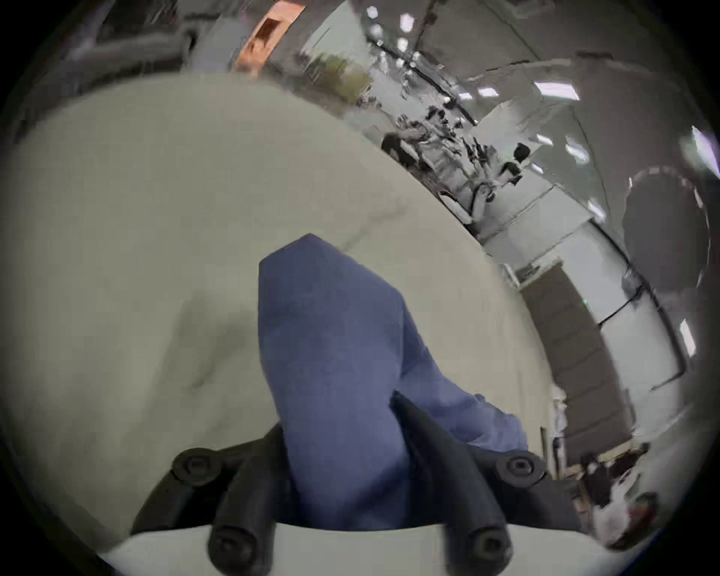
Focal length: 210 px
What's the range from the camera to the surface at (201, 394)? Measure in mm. 100 mm
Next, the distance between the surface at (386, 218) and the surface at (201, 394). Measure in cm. 38.0 cm
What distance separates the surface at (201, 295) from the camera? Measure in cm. 13.0 cm
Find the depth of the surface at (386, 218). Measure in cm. 38.7 cm
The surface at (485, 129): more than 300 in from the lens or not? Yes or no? no
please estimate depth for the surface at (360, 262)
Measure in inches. 10.3 in
